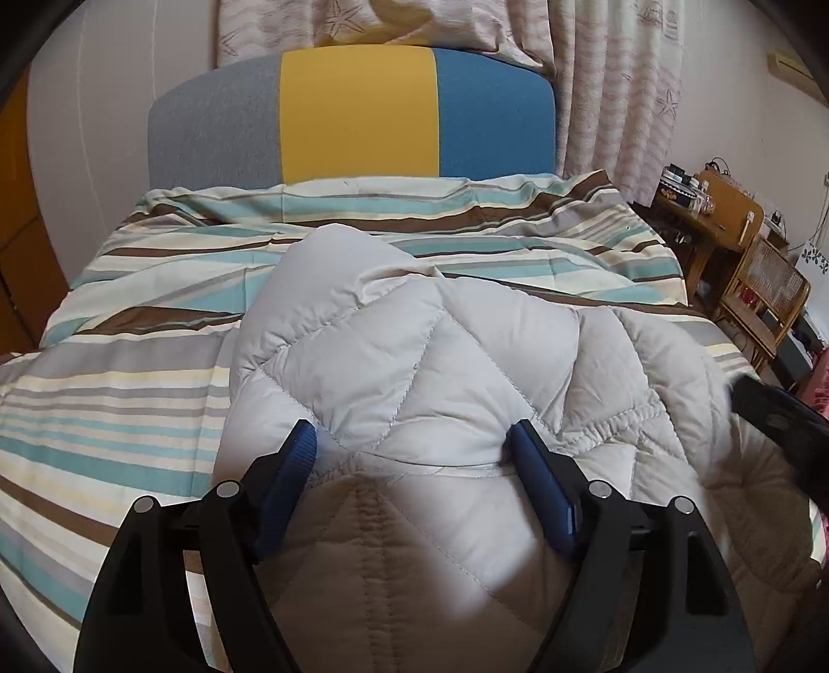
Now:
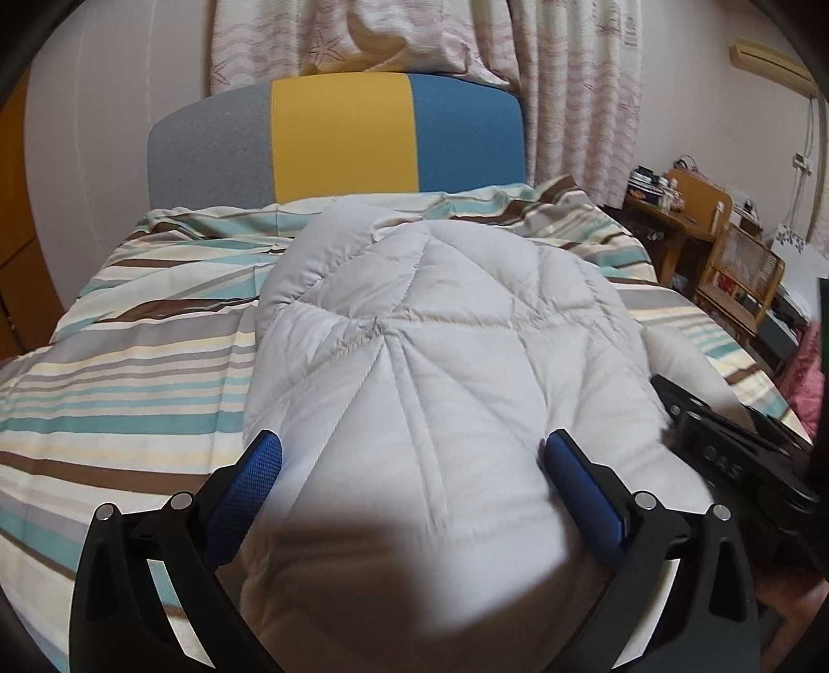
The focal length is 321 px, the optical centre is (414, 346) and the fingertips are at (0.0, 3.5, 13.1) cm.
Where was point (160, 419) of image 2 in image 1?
[136, 470]
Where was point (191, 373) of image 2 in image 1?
[167, 416]
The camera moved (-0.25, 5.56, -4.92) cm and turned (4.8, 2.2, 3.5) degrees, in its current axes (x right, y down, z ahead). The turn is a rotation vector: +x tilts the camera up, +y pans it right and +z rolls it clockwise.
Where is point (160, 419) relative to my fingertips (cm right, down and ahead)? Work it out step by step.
Same point in image 1: (136, 470)
Lens distortion: too large to triangulate
Depth by eye ~ 18.0 cm
Right of the camera ~ -19.1 cm
Down from the camera ~ 5.5 cm
From the fingertips = (right, down, depth) - fingertips = (-19.1, 5.5, 18.0) - (0.0, 3.5, 13.1) = (-19.1, 2.0, 4.9) cm
If I closed now, would that point be between the fingertips? no
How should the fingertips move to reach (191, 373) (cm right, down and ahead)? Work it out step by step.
Same point in image 1: (167, 416)
Lens distortion: too large to triangulate
Depth by eye ~ 22.0 cm
Right of the camera ~ -18.6 cm
Down from the camera ~ 2.2 cm
From the fingertips = (right, down, depth) - fingertips = (-18.6, 2.2, 22.0) - (0.0, 3.5, 13.1) = (-18.6, -1.3, 8.9) cm
If I closed now, would that point be between the fingertips? no
